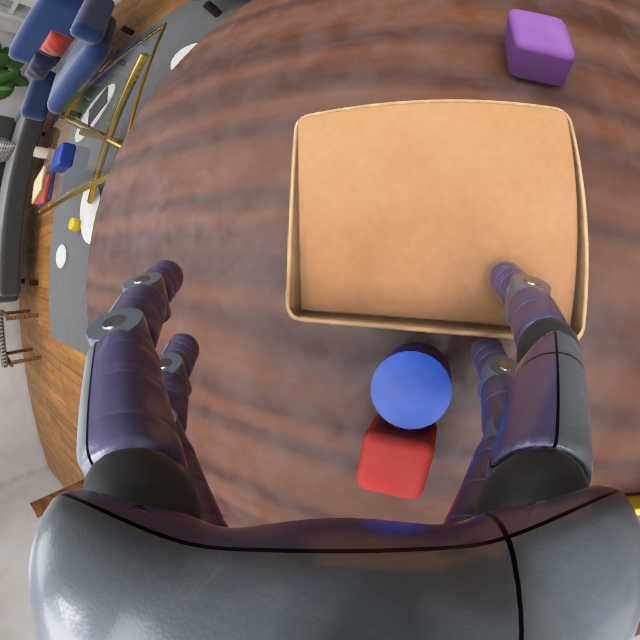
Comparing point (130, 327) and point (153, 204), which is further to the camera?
point (153, 204)

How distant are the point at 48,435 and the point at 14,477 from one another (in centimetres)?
136.5

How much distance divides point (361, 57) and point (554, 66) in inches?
6.68

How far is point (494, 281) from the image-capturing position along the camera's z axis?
0.435ft

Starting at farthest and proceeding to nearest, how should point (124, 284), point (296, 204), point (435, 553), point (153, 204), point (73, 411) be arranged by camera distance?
point (73, 411)
point (153, 204)
point (296, 204)
point (124, 284)
point (435, 553)

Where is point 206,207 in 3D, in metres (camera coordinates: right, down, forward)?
(-0.117, -0.116, 0.288)

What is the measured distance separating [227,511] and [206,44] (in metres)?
0.624

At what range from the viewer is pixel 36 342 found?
2.501m

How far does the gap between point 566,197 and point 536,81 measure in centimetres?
13.4

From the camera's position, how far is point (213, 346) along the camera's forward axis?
0.980 feet

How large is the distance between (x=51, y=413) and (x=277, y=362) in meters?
4.019

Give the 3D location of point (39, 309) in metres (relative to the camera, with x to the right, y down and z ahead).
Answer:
(-3.045, -0.114, 2.344)

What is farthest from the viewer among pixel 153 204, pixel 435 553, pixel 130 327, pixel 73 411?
pixel 73 411

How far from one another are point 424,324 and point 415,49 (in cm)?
24.6

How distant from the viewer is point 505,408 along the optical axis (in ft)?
0.201

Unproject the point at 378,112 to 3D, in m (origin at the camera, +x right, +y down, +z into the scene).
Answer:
(0.035, -0.123, 0.151)

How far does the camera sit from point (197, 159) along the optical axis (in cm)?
29.0

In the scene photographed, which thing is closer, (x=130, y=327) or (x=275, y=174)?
(x=130, y=327)

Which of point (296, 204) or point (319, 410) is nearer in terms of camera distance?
point (296, 204)

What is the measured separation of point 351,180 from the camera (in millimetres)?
168

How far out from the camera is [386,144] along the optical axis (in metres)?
0.155

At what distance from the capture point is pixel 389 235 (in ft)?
0.548

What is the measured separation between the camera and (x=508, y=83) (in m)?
0.164
